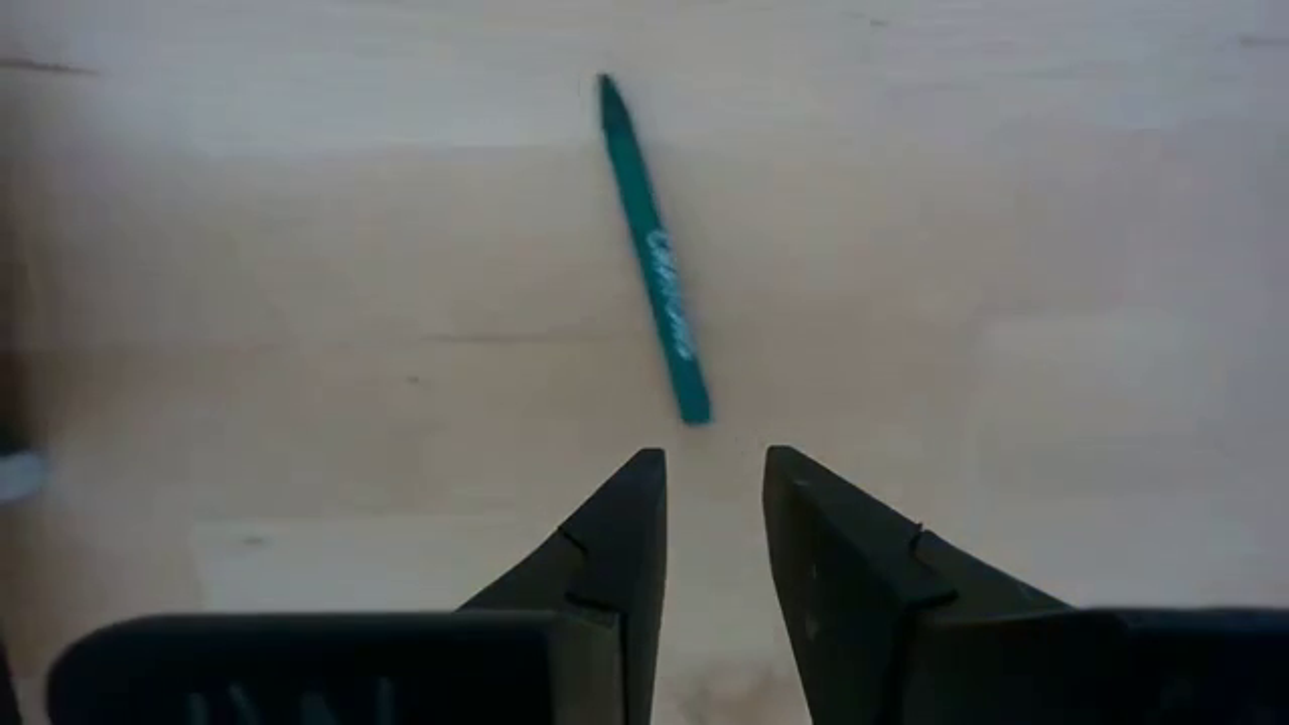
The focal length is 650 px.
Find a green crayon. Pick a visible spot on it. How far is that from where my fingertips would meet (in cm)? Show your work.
Where the fingertips would meet: pixel (711, 483), depth ≈ 11.0 cm
Green crayon: pixel (651, 246), depth ≈ 16.5 cm
Ahead = object depth - fingertip depth = 16.5 - 11.0 = 5.5 cm
Right of the fingertips ≈ -1.0 cm
Down from the fingertips ≈ -5.0 cm
Total distance = √(ahead² + right² + down²) = √(5.5² + (-1.0)² + (-5.0)²) = 7.5 cm
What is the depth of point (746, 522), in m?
0.183
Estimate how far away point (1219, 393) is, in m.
0.177
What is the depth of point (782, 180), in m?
0.165
